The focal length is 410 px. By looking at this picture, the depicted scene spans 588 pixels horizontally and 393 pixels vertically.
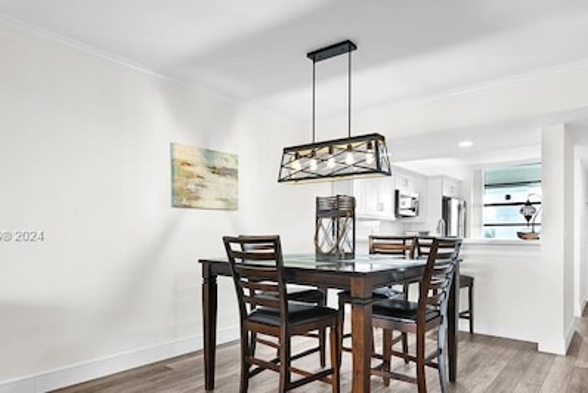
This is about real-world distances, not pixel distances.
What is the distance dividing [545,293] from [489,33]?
2.31 metres

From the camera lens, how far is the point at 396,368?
9.97ft

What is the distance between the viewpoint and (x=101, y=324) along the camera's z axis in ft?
10.1

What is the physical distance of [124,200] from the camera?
131 inches

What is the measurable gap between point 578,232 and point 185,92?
16.5 feet

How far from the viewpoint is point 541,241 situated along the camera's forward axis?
11.8 ft

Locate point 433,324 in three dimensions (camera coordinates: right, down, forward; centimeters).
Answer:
(84, 77, 236)

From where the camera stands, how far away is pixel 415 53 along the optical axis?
3.11 m

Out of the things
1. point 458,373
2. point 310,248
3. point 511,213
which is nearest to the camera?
point 458,373

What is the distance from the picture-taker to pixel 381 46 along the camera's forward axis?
3.02 m

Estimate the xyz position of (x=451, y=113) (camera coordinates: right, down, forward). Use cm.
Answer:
(148, -77, 384)

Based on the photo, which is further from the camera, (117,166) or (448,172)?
(448,172)

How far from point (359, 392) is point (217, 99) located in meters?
3.04

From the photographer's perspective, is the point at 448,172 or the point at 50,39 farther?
the point at 448,172

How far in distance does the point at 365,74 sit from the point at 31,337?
3.11 metres

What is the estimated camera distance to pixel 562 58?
3.06m

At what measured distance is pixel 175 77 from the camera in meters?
3.69

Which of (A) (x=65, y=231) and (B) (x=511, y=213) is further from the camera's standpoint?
(B) (x=511, y=213)

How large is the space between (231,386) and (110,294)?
1.17 metres

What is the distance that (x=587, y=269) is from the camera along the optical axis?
610 centimetres

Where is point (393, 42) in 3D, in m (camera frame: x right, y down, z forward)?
(0.70, -1.06, 2.94)

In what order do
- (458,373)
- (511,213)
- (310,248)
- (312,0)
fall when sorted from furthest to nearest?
(511,213), (310,248), (458,373), (312,0)

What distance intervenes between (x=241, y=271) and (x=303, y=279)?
365mm
